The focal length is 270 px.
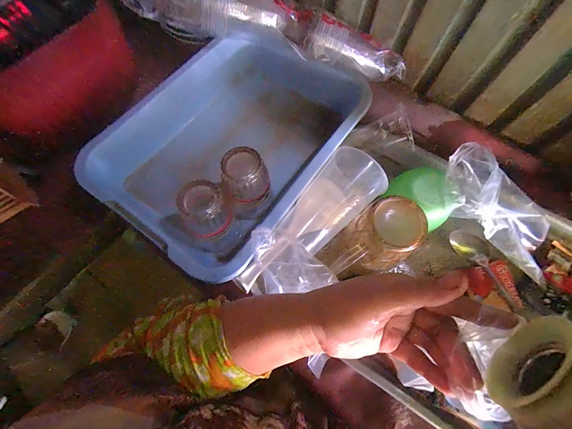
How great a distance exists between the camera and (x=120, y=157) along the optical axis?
0.397 metres

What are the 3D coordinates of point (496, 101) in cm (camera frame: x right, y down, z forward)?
(34.3, -18.4, 43.7)

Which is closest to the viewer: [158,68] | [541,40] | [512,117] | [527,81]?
[541,40]

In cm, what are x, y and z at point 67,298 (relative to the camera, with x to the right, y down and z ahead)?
(-35.7, 13.7, 43.7)

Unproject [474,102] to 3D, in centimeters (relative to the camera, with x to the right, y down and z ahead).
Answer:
(32.2, -19.2, 45.7)

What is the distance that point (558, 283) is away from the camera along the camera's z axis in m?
0.345

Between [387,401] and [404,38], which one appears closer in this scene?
[387,401]

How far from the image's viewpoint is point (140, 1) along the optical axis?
395 mm

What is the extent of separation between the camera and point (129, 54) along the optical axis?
0.458 m

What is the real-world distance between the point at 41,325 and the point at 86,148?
294 millimetres

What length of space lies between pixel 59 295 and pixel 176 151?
0.295 metres

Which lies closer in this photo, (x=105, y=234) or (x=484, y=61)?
(x=484, y=61)

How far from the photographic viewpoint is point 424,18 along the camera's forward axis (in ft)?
1.343

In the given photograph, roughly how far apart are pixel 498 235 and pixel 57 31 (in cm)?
55.3

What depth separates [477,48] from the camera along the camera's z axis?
0.400 m

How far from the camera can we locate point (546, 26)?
13.43 inches

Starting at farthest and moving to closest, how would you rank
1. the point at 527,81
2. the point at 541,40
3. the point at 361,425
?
1. the point at 527,81
2. the point at 541,40
3. the point at 361,425

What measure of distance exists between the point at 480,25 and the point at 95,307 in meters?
0.768

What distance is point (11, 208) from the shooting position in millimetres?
397

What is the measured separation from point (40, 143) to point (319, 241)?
0.500 metres

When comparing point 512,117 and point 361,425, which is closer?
point 361,425

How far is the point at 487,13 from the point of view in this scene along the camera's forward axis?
36.3cm

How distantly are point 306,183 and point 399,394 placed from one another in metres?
0.275
